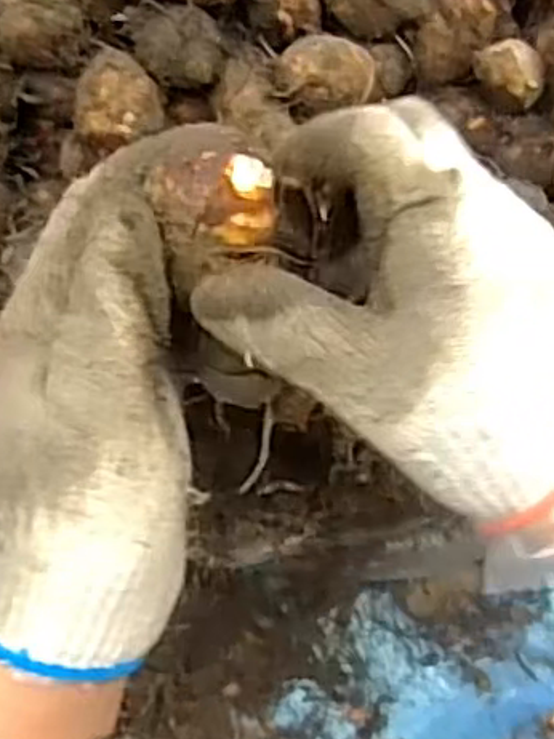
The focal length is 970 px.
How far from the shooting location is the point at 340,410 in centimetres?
27.6

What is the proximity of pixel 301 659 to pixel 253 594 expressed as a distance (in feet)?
0.147

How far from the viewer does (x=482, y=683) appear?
542mm

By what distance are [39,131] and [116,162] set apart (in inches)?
7.79

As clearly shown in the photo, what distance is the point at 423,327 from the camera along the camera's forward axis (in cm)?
26.9

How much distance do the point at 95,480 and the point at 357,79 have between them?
24.3cm

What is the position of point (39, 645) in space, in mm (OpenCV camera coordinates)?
(-63, 74, 272)

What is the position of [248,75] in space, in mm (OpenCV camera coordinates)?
(-12, -131, 426)

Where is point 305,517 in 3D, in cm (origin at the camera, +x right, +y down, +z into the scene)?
(1.4, 7.2, 48.0)

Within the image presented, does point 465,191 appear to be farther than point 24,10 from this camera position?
No

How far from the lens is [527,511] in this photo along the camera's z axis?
28.6cm

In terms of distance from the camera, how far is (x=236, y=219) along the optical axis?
268mm

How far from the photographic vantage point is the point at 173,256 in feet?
0.892

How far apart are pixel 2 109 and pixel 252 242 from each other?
224mm

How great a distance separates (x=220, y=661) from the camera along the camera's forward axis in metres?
0.546

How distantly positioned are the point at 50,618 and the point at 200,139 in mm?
136

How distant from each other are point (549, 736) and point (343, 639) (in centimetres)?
12.2

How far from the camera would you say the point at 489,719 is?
0.530 metres

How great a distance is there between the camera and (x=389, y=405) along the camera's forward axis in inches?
10.74
